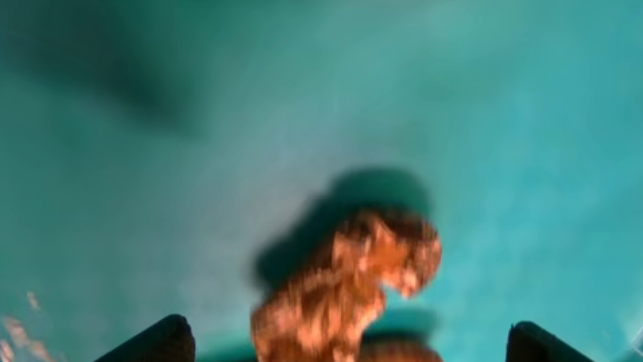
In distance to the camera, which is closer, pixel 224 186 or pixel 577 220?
pixel 224 186

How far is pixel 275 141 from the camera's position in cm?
12.8

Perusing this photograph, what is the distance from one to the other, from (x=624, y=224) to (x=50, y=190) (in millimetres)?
198

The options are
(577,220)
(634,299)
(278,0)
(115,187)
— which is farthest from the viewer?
(634,299)

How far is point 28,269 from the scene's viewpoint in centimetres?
14.1

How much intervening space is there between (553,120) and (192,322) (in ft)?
0.464

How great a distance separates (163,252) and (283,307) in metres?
0.043

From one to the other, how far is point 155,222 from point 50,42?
5.6cm

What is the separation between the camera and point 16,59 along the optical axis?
0.110 meters

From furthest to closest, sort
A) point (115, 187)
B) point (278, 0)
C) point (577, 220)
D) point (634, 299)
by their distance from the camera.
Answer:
1. point (634, 299)
2. point (577, 220)
3. point (115, 187)
4. point (278, 0)

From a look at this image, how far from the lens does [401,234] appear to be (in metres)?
0.129

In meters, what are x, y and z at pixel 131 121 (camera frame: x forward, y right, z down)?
(0.121, -0.051, -0.016)

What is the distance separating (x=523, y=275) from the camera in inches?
6.66

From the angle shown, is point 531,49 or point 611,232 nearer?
point 531,49

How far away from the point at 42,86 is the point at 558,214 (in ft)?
0.545

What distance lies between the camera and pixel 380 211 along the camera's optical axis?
0.445 feet

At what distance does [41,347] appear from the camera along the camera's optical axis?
157mm

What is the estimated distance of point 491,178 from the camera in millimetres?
144

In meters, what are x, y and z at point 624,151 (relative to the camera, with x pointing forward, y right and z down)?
(0.144, 0.105, -0.010)

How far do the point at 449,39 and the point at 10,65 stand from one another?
0.364 ft

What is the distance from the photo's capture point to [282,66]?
11.8 centimetres

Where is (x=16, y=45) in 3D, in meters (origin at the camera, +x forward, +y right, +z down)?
(0.108, -0.072, -0.032)

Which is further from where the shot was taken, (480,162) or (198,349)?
(198,349)
